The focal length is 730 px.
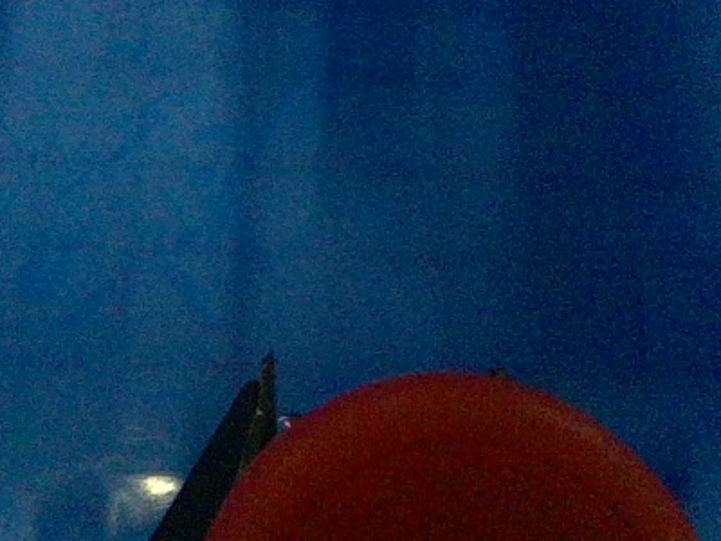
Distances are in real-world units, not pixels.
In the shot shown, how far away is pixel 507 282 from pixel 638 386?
47 millimetres

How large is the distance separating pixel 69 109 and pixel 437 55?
0.12 m

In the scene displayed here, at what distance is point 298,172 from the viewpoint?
22.6cm

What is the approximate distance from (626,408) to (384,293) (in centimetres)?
8.1

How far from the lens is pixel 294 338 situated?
213 mm

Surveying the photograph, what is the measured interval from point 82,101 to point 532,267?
15.1 centimetres

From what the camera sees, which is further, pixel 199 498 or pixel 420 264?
pixel 420 264

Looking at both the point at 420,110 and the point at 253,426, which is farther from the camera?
the point at 420,110

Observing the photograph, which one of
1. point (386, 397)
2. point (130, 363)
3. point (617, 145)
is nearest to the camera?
point (386, 397)

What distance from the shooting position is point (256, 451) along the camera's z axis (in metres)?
0.07

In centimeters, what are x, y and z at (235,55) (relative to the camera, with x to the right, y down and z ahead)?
(-4.1, -7.1, 23.6)

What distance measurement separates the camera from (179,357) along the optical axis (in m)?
0.20

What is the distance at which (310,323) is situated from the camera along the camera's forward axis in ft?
0.70

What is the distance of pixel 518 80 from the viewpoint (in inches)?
9.56

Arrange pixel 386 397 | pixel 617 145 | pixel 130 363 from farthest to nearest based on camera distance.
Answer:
1. pixel 617 145
2. pixel 130 363
3. pixel 386 397

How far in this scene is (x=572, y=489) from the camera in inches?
2.65

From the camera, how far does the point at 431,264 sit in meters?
0.22

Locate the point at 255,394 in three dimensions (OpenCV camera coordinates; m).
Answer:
(-0.014, 0.016, 0.096)

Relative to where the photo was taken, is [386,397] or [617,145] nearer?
[386,397]

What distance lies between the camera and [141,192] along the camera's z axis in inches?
8.58

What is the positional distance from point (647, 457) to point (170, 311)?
0.498 feet

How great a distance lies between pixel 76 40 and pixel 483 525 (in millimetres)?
219

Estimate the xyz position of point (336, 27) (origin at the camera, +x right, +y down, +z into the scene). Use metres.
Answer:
(-0.008, -0.082, 0.242)
